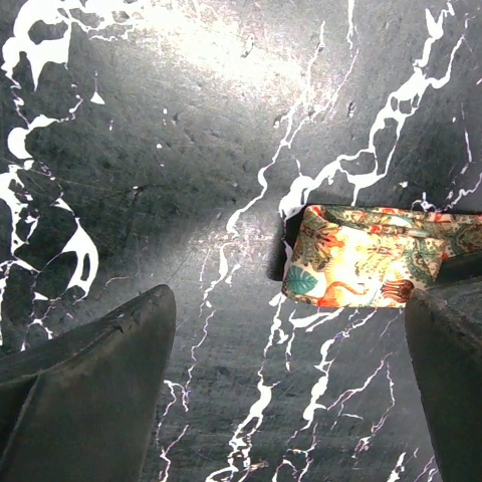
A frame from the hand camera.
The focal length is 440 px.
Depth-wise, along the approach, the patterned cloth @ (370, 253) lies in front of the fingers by 3 centimeters.
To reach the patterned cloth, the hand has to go right.
